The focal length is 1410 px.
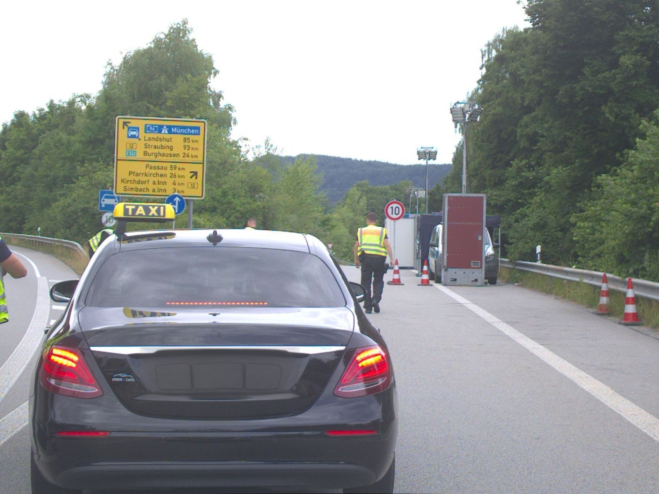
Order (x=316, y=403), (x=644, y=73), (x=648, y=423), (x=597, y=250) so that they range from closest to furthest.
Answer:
(x=316, y=403)
(x=648, y=423)
(x=597, y=250)
(x=644, y=73)

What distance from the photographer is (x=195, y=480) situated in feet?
20.6

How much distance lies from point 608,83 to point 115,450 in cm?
3610

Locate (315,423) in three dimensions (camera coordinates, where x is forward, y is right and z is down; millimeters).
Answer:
(6325, -63, 785)

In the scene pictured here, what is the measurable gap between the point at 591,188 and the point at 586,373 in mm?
29398

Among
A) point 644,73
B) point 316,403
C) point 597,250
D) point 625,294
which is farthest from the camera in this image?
point 644,73

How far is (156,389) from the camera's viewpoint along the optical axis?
6.23 meters

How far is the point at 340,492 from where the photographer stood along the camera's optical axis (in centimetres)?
636

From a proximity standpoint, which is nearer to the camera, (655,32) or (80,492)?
(80,492)

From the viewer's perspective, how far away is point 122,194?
56256 millimetres

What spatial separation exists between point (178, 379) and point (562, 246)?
133 ft

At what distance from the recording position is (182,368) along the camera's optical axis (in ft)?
20.8

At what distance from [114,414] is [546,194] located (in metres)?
52.0

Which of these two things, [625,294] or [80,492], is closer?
[80,492]

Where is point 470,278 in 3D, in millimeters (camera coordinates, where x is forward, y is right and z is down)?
(41385, 4140, 905)

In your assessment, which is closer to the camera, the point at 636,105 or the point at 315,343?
the point at 315,343

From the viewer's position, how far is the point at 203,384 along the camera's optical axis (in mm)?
6339

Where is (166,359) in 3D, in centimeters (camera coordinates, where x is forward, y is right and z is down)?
(630, -73, 50)

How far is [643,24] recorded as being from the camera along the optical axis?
43.8m

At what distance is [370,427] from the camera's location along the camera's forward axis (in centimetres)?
632

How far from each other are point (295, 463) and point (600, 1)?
121 ft

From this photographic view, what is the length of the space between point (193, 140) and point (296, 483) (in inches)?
1815

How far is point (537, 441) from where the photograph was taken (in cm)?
1010
